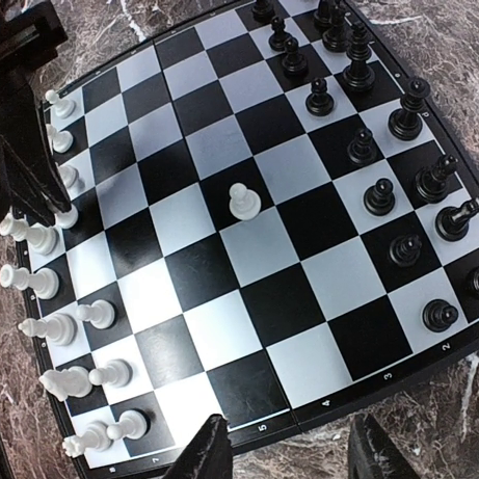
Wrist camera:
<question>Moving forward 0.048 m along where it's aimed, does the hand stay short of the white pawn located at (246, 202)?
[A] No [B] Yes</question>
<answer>B</answer>
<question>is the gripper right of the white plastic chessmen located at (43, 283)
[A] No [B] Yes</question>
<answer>B</answer>
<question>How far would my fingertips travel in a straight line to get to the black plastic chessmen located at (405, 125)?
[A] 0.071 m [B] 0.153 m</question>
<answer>B</answer>
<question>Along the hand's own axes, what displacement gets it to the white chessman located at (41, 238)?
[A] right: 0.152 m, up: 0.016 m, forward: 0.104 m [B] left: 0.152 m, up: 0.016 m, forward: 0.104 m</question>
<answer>B</answer>
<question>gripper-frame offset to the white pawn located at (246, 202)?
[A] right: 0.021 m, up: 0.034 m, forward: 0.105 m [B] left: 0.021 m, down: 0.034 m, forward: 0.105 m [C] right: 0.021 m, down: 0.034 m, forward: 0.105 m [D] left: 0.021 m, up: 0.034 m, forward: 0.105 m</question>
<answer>D</answer>
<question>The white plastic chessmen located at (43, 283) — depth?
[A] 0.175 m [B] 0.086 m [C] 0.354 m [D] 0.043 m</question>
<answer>A</answer>
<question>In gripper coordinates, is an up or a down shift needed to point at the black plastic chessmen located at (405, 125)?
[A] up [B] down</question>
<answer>A</answer>
